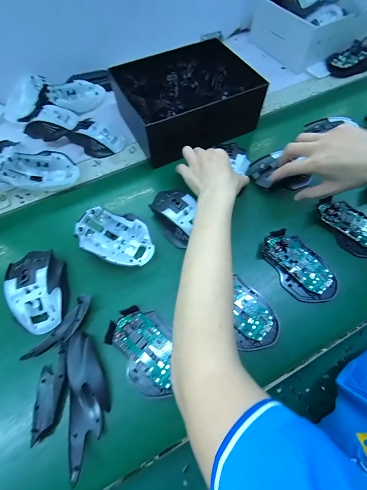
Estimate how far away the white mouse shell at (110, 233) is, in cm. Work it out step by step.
Endpoints: (75, 225), (155, 249)
Real span ≈ 12.4 cm
Span in the image = √((155 − 75)² + (249 − 225)²) = 84 px
Focal length ≈ 230 px
Distance = focal length × real span ÷ span in the image = 230 × 12.4 ÷ 84 = 34.0 cm
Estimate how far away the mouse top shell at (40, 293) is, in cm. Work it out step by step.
Endpoints: (38, 250), (37, 335)
Real span ≈ 11.4 cm
Span in the image = √((38 − 37)² + (335 − 250)²) = 85 px
Distance = focal length × real span ÷ span in the image = 230 × 11.4 ÷ 85 = 30.8 cm
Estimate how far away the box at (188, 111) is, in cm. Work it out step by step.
Endpoints: (125, 123), (263, 78)
Real span ≈ 27.7 cm
Span in the image = √((263 − 125)² + (123 − 78)²) = 145 px
Distance = focal length × real span ÷ span in the image = 230 × 27.7 ÷ 145 = 43.9 cm
